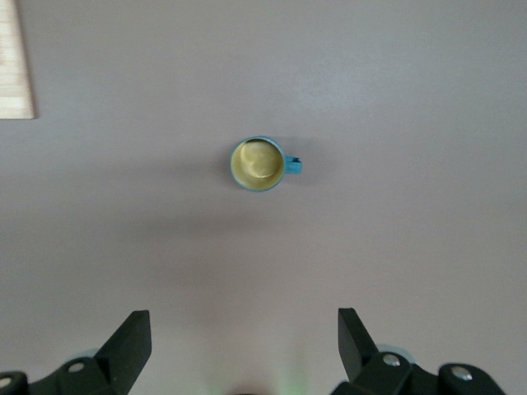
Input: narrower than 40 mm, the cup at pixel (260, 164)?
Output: No.
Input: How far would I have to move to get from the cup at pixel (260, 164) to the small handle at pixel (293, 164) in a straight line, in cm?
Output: 6.3 cm.
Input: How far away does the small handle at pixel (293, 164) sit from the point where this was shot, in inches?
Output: 20.6 in.
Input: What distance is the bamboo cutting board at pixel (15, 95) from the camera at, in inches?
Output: 21.3 in.
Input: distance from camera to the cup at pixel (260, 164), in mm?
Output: 555 mm.
